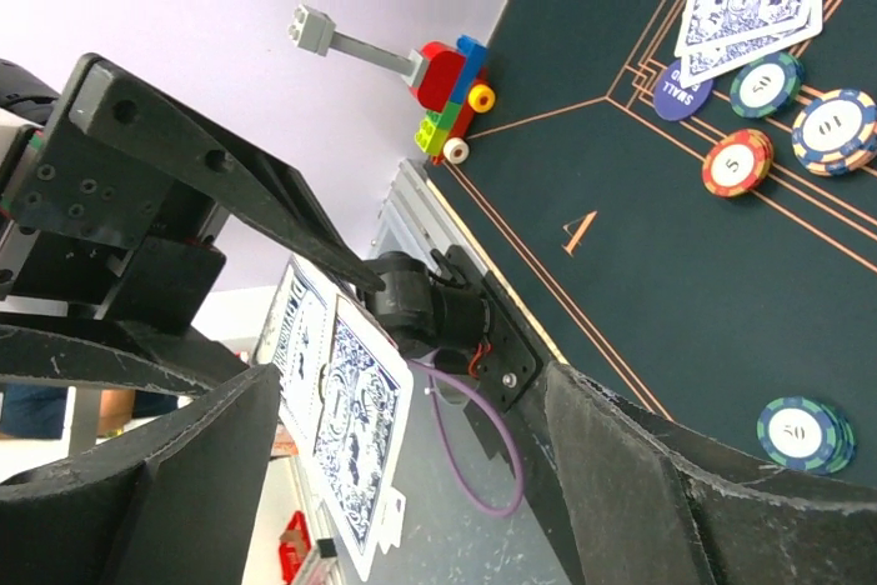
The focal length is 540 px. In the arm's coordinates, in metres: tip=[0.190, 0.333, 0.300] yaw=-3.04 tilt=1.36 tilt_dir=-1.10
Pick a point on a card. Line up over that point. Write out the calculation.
Card: at (758, 24)
Spot straight below the gripper: (406, 403)
Gap right in the image ≈ 0.012 m
Gap up in the image ≈ 0.268 m
Image right, in the arm's axes = (cos(yaw), sin(yaw)) = (cos(-3.04), sin(-3.04)) = (-0.995, -0.101)
Image up, in the arm's axes = (-sin(yaw), cos(yaw)) = (0.101, -0.995)
Move = gap right × image right + gap up × image up = 0.012 × (-0.995, -0.101) + 0.268 × (0.101, -0.995) = (0.015, -0.268) m
New position = tip + move = (0.190, 0.333) + (0.015, -0.268) = (0.205, 0.065) m
Distance to move = √(0.015² + (-0.268)²) = 0.268 m
Lined up before the move (within 0.02 m)? 0.268 ≥ 0.02, so no
